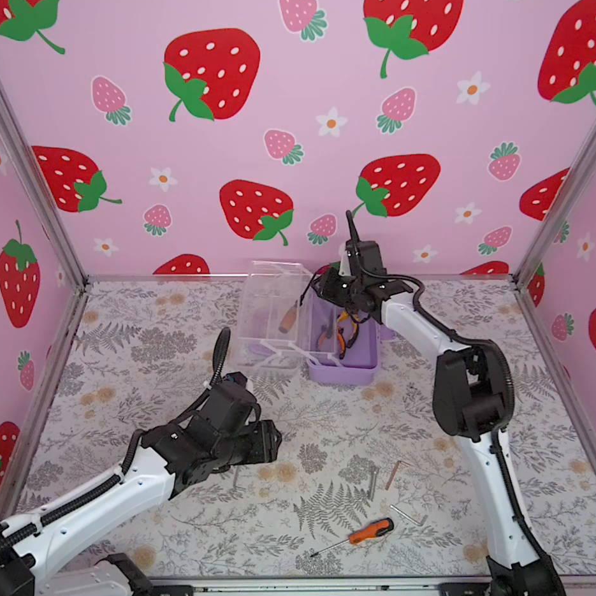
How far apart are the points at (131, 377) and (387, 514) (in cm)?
61.1
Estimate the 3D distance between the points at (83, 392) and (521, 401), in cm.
95.6
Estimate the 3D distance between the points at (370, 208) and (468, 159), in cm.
23.5
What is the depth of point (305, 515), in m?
0.857
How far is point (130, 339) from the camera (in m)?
1.120
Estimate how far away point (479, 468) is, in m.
0.669
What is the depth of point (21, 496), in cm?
88.5
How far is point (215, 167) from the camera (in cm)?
103.9
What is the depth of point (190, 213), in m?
1.128
